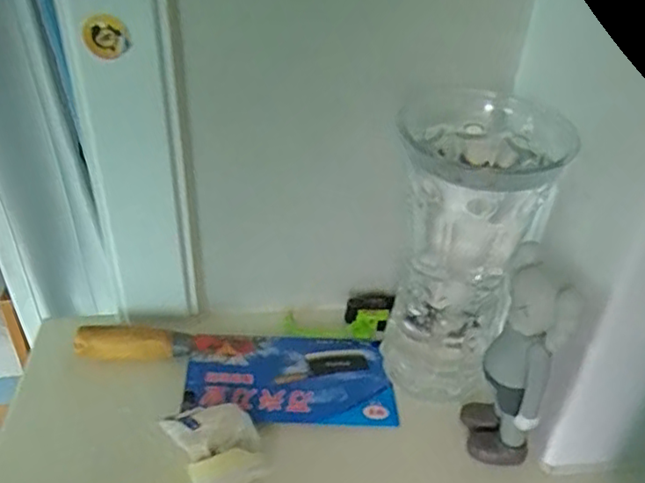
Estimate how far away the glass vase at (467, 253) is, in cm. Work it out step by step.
Opposite edges: (517, 97), (396, 385)
Physical span ≈ 25.6 cm
Span in pixels = √((517 − 396)² + (385 − 97)²) = 312 px
Focal length ≈ 630 px
Distance from the camera = focal length × physical span / span in pixels = 630 × 25.6 / 312 = 51.7 cm
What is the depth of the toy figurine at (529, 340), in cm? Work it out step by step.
Opposite edges: (550, 263), (482, 463)
Physical span ≈ 15.6 cm
Span in pixels = √((550 − 482)² + (463 − 263)²) = 211 px
Distance from the camera = focal length × physical span / span in pixels = 630 × 15.6 / 211 = 46.6 cm
